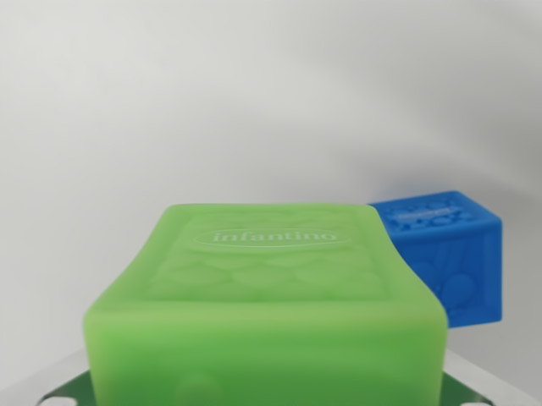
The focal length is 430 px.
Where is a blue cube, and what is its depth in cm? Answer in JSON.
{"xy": [449, 237], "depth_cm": 20.2}
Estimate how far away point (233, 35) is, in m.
0.225
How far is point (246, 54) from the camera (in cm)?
22.7
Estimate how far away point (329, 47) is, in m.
0.226
